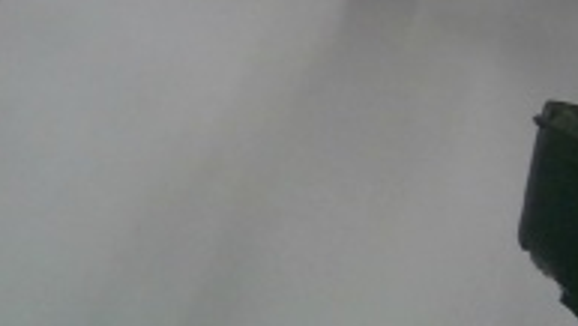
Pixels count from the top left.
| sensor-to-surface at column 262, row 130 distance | 240 millimeters |
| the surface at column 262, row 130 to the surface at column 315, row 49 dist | 46 millimeters |
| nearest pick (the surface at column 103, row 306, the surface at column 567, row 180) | The surface at column 567, row 180 |
